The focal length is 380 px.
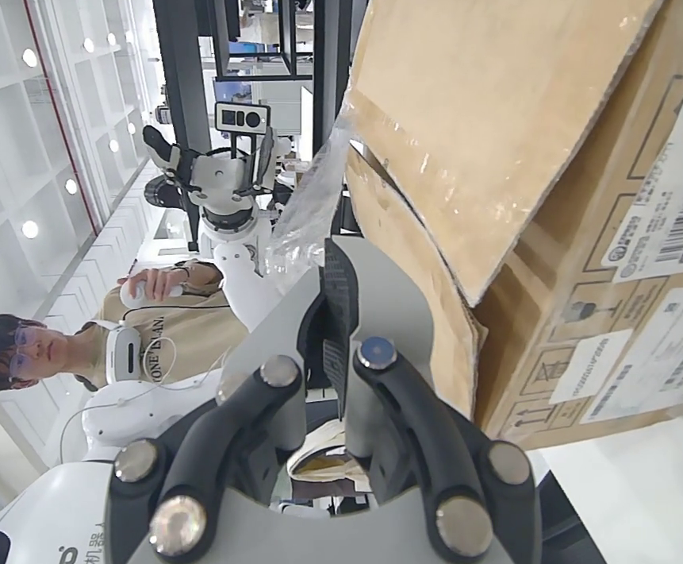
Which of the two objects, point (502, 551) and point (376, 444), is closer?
point (502, 551)

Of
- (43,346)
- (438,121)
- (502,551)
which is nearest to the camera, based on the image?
(502,551)

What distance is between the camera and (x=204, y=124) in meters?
0.911

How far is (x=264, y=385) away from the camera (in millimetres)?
84

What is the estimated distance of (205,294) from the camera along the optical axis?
3.437 feet

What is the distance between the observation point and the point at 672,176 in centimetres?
12.9

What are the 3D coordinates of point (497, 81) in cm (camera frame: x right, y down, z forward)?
(6.9, -8.7, 16.2)

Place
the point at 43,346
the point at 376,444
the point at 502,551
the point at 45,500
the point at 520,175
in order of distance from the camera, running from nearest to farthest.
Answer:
the point at 502,551 < the point at 376,444 < the point at 520,175 < the point at 45,500 < the point at 43,346

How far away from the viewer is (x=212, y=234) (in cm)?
50.7

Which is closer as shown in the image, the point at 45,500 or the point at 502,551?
the point at 502,551

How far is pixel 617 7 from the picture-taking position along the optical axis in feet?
0.347

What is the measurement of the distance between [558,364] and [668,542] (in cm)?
22.1

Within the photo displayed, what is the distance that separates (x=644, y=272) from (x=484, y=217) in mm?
70

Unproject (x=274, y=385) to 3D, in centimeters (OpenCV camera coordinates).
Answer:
(-1.5, 2.3, 8.3)

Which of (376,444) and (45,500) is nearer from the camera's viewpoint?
(376,444)

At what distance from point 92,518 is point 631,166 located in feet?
1.806

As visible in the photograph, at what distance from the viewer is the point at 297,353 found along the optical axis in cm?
9.2

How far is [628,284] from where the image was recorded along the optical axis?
16.2 centimetres

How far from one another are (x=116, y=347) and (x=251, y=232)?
2.168 feet

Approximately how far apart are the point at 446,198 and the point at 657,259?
9.4 cm

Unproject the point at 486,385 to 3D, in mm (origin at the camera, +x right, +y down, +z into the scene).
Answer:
(75, 56, 207)

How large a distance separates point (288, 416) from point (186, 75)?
0.860m

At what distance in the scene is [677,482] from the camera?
27.1cm
